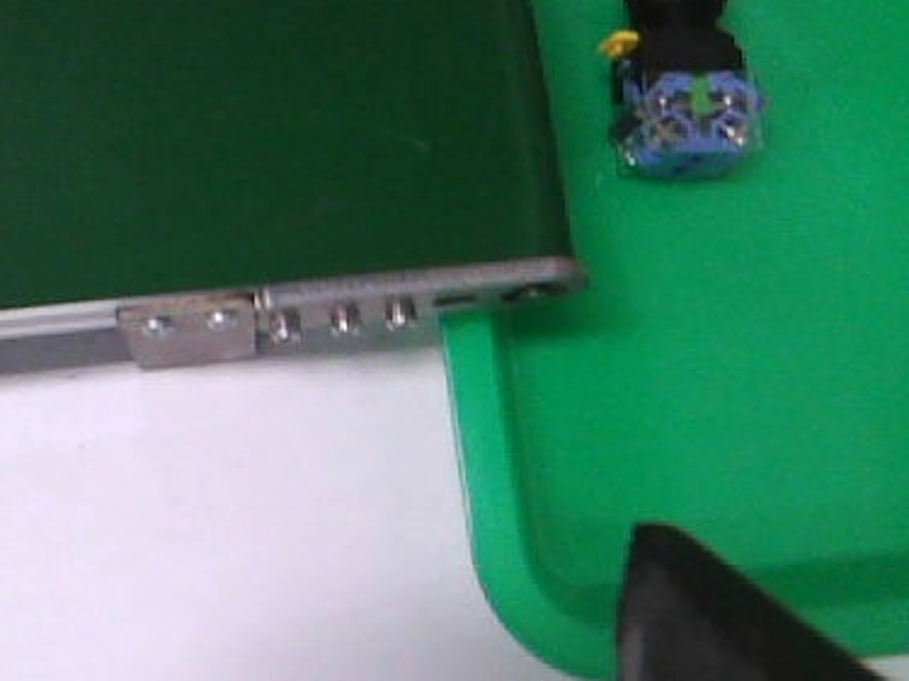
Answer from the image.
How far away from the fingertips is the green tray seen at column 803, row 367, in mm? 272 millimeters
